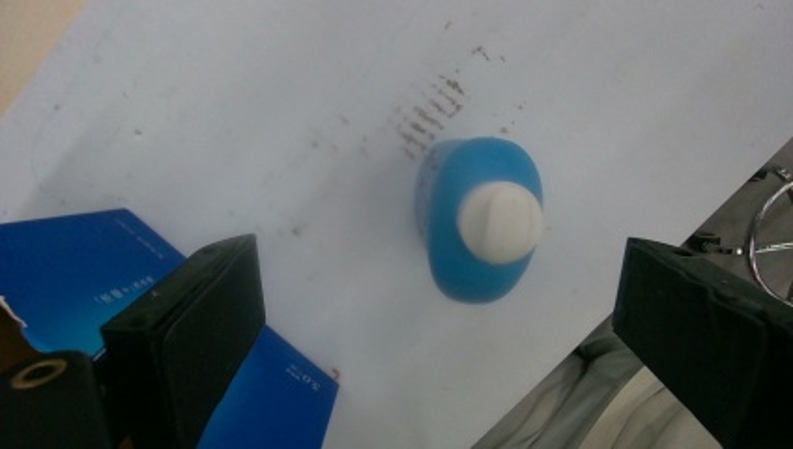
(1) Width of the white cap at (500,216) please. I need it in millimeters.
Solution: Looks like 32 millimeters.
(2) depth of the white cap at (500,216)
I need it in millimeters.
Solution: About 149 millimeters from the camera.
